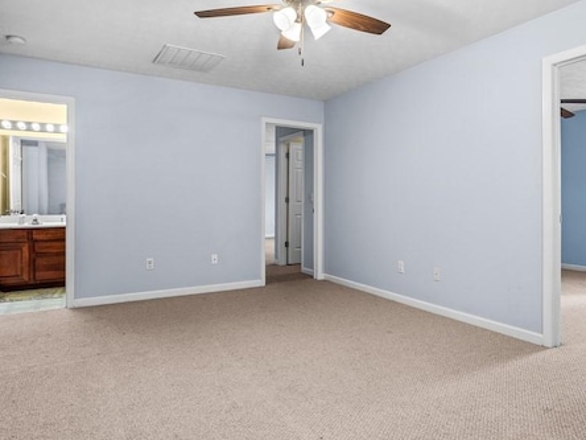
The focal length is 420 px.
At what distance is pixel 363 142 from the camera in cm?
485

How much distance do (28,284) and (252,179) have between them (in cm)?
289

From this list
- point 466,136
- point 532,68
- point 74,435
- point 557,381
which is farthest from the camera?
point 466,136

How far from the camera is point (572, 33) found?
272cm

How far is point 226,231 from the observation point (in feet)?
16.6

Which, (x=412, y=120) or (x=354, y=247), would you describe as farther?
(x=354, y=247)

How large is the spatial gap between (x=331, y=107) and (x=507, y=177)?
2.75 m

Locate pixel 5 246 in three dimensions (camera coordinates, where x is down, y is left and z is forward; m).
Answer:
(0.29, 3.24, 4.96)

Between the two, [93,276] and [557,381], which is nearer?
[557,381]

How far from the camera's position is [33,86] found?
162 inches

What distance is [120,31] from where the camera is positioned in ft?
11.1

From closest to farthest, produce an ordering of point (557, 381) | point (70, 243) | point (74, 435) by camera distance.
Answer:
point (74, 435)
point (557, 381)
point (70, 243)

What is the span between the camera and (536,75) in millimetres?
2964

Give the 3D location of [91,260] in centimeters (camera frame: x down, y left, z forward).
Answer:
(41, 204, 441)

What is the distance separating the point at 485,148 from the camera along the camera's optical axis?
3.39 m

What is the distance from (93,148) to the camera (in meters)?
4.37

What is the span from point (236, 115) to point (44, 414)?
3.67 m

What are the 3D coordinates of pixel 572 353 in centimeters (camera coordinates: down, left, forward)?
(93, -195, 283)

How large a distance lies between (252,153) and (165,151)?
1022 millimetres

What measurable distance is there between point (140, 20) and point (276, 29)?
1030 millimetres

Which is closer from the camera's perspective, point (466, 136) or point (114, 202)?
point (466, 136)

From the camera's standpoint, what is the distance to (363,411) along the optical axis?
2.12 meters

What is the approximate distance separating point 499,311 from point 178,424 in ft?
8.36
